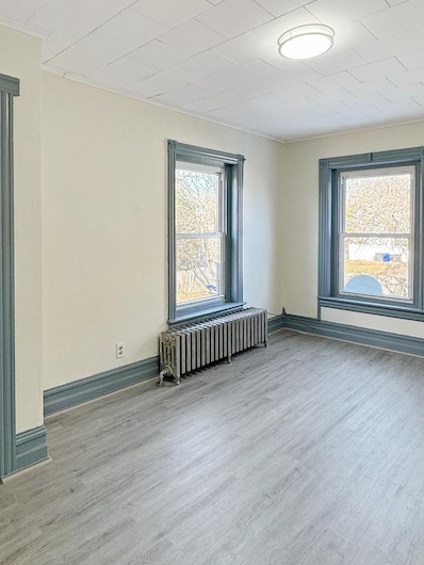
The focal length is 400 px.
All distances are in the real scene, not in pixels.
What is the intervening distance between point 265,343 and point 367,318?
1.35 m

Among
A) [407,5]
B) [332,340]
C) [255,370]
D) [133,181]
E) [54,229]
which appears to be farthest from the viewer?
[332,340]

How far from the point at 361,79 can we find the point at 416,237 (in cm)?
222

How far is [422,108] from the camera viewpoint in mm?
4264

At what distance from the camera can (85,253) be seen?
131 inches

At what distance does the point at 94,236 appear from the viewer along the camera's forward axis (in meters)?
3.38

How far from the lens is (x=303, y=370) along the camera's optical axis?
14.3 ft

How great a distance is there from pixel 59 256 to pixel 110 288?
577mm

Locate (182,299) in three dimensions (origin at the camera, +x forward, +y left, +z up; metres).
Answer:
(4.53, 0.34, -0.18)

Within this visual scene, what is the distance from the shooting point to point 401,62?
120 inches

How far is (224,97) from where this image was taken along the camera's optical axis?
3.76m

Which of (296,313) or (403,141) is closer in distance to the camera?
(403,141)

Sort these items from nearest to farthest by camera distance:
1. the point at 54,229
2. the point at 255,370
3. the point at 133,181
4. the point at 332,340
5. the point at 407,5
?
the point at 407,5 < the point at 54,229 < the point at 133,181 < the point at 255,370 < the point at 332,340

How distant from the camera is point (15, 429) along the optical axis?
2.41 metres

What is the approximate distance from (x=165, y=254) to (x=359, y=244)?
2.80 meters

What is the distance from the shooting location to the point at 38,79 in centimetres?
241

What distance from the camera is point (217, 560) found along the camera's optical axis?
185 cm

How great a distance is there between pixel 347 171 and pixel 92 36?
12.7 ft

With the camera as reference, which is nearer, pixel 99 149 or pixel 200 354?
pixel 99 149

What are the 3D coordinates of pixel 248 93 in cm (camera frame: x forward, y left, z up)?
(366, -33, 173)

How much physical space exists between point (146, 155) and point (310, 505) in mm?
3108

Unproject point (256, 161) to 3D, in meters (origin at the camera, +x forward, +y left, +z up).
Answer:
(5.31, -0.57, 1.60)

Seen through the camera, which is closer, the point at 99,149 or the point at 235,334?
the point at 99,149
